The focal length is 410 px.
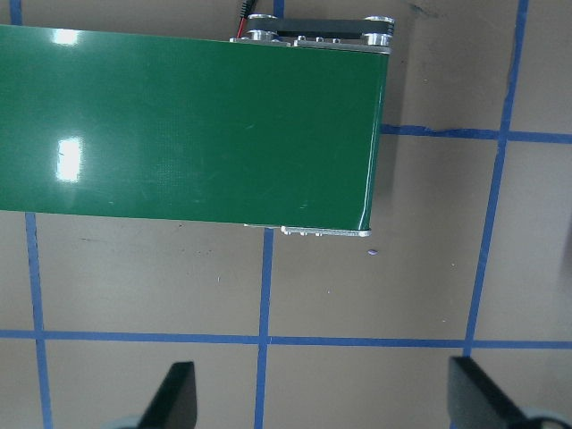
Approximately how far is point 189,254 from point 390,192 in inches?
8.75

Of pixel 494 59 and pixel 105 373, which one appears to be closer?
pixel 494 59

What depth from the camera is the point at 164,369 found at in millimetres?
468

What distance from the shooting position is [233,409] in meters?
0.484

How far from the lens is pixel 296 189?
35.5 centimetres

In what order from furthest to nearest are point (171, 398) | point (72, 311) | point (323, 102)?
point (72, 311), point (323, 102), point (171, 398)

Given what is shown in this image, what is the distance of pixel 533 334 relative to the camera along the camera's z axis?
0.483m

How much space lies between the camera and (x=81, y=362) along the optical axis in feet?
1.510

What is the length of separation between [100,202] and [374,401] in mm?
378

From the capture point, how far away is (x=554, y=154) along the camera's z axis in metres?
0.436

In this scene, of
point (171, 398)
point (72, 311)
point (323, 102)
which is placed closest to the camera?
point (171, 398)

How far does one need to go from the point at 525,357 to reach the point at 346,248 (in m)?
0.260

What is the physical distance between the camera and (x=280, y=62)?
1.095ft

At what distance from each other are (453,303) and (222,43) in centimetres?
36.5

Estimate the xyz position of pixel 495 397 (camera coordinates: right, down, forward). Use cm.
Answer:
(5.8, 5.2, 11.6)

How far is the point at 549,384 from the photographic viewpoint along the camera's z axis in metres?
0.500

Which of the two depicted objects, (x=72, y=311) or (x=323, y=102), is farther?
(x=72, y=311)

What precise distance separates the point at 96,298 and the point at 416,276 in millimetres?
349

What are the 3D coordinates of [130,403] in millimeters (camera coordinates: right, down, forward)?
(-183, 219, 475)

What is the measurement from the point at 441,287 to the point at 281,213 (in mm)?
222

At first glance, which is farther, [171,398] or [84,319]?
[84,319]

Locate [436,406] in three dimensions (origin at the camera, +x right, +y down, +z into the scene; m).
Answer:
(0.177, 0.232, 0.498)

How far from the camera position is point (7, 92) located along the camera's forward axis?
0.330m
